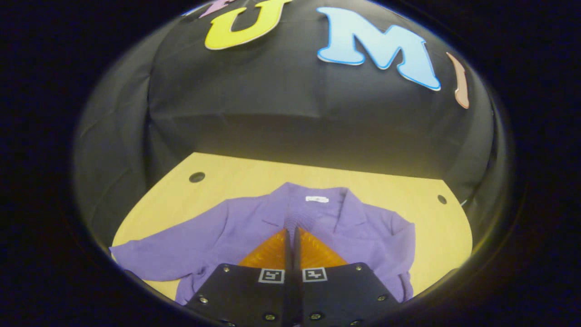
Which is farther from the spot the photo was taken from, the collar at (317, 205) or the purple collared garment at (254, 227)?
=> collar
Which is farther from the spot the photo was taken from, the spot at (357, 173) or the spot at (362, 213)?
=> spot at (357, 173)
Which is farther from the spot the photo was taken from, the spot at (350, 106) or the spot at (223, 208)?
=> spot at (350, 106)
If you measured straight from the collar at (317, 205) to the purple collared garment at (254, 227) with a ruler, what would you get in cm? Number only.
=> 14.2
need distance the spot at (376, 221) to the spot at (377, 95)
Give it in cm. Number only.
=> 33.5
